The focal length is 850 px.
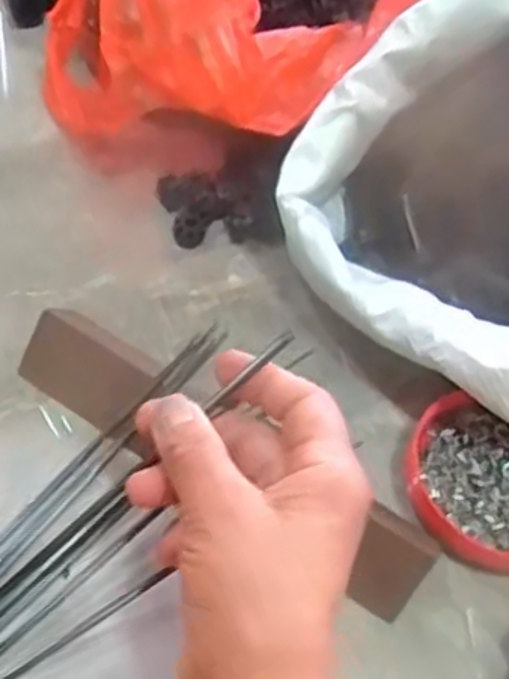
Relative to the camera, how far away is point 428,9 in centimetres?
47.5

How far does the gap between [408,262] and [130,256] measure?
152 mm

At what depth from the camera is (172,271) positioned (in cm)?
49.1

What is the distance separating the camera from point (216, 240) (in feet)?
1.666

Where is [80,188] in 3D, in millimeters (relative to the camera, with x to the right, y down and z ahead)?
(-107, -90, 523)

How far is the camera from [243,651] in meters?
0.254

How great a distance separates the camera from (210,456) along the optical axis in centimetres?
30.4

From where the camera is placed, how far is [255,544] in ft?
0.902

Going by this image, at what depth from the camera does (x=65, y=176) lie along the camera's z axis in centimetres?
52.8

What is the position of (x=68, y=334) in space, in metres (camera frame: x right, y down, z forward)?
(-0.095, -0.002, 0.427)

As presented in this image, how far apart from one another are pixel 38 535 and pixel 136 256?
0.626ft

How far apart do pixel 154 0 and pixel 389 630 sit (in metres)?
0.338

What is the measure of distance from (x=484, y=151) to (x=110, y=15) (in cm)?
21.6

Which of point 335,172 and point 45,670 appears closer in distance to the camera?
point 45,670

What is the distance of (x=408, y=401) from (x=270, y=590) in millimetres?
213

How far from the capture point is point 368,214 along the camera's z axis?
50.8 cm

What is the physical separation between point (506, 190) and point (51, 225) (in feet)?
0.819

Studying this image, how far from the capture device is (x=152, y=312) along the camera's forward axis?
0.472m

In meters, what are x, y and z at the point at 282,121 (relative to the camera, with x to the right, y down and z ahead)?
(0.012, -0.118, 0.500)
